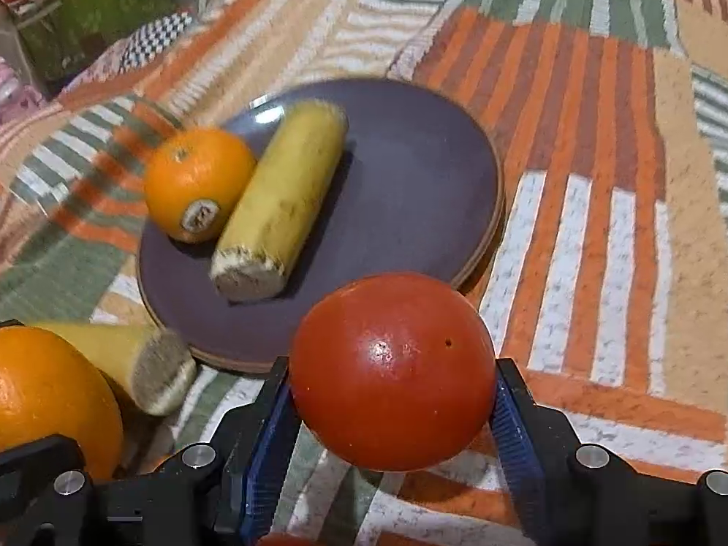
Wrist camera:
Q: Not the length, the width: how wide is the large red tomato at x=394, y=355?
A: About 4.7 cm
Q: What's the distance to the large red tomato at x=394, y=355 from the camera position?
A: About 9.0 cm
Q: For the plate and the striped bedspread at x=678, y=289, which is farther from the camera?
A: The plate
